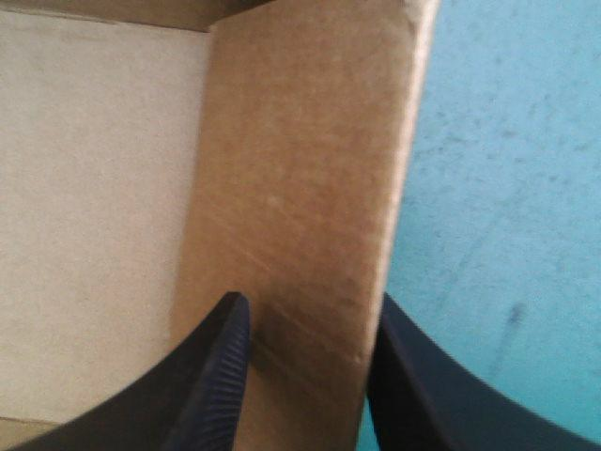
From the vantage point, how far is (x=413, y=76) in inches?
3.39

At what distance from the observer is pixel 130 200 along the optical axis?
196 millimetres

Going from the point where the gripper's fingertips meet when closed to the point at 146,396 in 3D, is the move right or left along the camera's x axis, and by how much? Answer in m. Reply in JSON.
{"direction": "left", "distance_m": 0.025}

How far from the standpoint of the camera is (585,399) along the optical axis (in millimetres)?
204

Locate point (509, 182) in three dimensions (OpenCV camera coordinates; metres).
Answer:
(0.085, -0.008, 0.189)

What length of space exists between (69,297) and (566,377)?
218 millimetres

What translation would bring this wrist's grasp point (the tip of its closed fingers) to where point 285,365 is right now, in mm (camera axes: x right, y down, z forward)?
(-5, 8, -6)

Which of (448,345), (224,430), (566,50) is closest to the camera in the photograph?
(224,430)

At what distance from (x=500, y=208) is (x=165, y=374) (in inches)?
6.10

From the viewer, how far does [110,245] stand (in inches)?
7.85

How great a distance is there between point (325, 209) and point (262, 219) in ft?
0.101

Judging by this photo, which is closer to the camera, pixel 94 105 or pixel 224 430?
pixel 224 430

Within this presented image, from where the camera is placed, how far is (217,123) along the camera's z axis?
0.168 metres

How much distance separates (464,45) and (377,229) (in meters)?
0.121

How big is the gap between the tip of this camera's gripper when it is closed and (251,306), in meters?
0.019

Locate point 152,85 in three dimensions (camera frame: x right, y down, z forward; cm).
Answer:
(-5.9, -4.7, 18.7)

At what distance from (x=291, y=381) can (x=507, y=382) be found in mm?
133

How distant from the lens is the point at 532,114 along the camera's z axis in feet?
0.604

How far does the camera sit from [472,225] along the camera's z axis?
193mm

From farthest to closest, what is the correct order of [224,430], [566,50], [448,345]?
[448,345]
[566,50]
[224,430]

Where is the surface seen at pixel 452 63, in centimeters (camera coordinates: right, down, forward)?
(5.9, -5.5, 18.2)

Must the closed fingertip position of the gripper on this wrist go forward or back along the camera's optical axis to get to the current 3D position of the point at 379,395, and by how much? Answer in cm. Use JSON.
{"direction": "back", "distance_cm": 1.9}

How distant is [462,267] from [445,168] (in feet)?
0.139

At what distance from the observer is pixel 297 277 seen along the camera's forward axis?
0.114 meters

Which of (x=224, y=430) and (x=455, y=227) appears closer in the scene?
(x=224, y=430)

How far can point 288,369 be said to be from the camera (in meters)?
0.115

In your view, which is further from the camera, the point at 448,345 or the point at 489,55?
the point at 448,345
